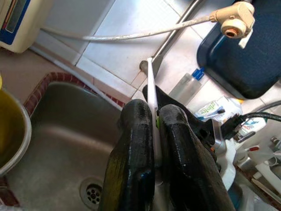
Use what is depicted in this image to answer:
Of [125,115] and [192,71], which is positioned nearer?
[125,115]

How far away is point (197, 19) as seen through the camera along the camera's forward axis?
37.2 centimetres

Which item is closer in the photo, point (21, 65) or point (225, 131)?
point (225, 131)

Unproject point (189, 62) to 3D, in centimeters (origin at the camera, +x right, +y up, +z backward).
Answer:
(15.3, 14.2, -56.9)

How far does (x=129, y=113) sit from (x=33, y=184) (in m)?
0.341

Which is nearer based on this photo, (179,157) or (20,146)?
(179,157)

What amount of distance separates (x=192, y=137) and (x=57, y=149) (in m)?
0.419

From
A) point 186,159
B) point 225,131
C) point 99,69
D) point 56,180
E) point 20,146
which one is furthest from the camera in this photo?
point 99,69

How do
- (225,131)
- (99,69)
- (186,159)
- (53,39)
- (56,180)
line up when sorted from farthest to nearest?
(99,69), (53,39), (56,180), (225,131), (186,159)

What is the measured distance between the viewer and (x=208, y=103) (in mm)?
662

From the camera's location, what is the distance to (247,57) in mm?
495

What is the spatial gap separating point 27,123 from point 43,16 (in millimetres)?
219

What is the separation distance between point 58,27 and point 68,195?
0.384 metres

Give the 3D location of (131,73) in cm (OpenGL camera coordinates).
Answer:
(-3.1, 9.9, -53.6)

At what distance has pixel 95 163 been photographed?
46.6 centimetres

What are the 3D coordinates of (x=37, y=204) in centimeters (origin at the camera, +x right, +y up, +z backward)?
(-18.4, -17.2, -30.6)

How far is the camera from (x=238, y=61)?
0.505 meters

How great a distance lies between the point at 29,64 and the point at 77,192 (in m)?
0.279

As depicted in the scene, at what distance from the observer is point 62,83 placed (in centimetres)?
38.8

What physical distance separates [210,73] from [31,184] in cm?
55.6

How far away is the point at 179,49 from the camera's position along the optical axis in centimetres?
53.6

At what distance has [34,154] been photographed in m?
0.362

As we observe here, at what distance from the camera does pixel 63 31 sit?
0.432m
